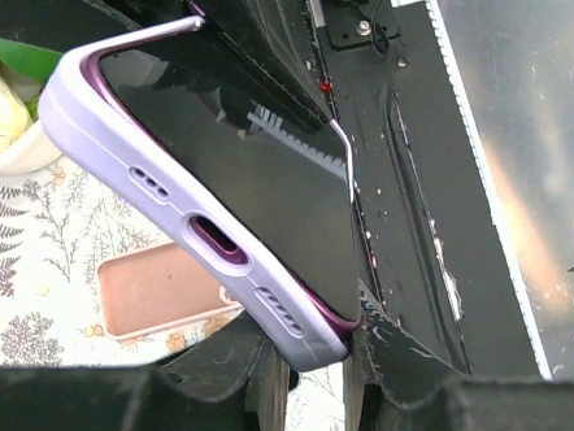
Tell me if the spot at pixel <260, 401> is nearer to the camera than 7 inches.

Yes.

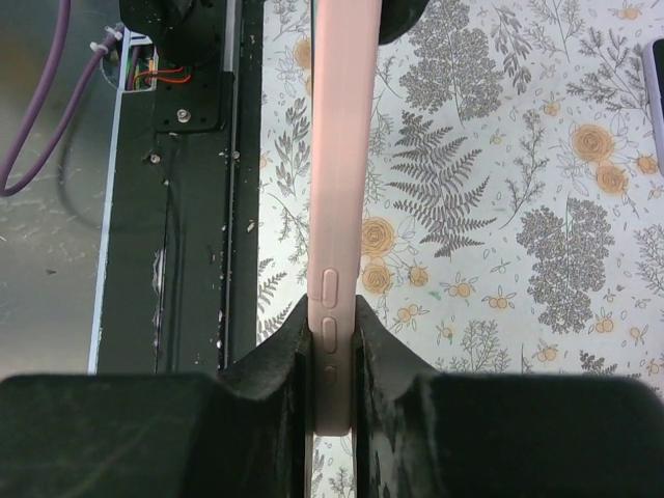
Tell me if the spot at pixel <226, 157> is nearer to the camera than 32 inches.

Yes.

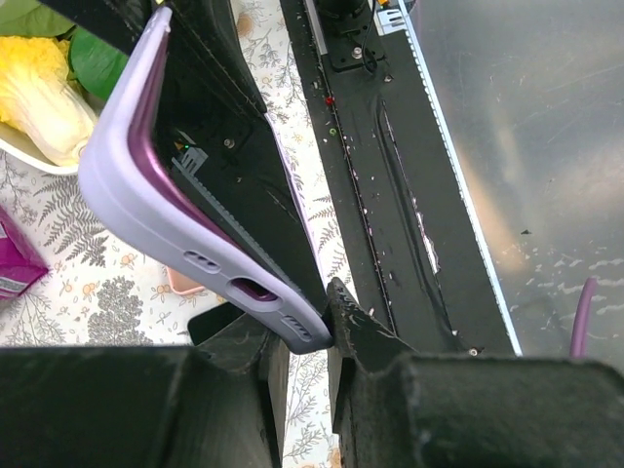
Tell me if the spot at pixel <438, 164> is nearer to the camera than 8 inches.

No.

